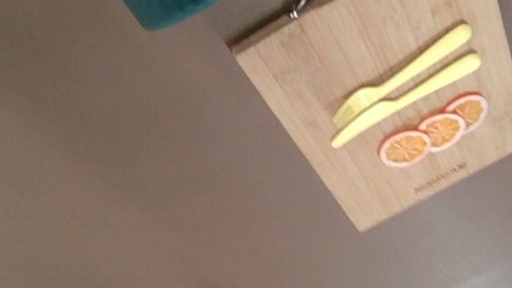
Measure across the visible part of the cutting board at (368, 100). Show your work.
True size ≈ 23.5 cm
Edges: (296, 143), (501, 22)
Apparent size = √((501 - 296)² + (143 - 22)²) = 238 px
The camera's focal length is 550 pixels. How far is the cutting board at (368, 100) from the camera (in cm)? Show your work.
Distance from the camera = focal length × true size / apparent size = 550 × 23.5 / 238 = 54.3 cm
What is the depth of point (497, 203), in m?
0.762
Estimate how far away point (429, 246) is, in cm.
79.1
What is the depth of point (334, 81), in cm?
53.9
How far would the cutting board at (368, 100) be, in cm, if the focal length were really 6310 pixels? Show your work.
Distance from the camera = focal length × true size / apparent size = 6310 × 23.5 / 238 = 623.0 cm
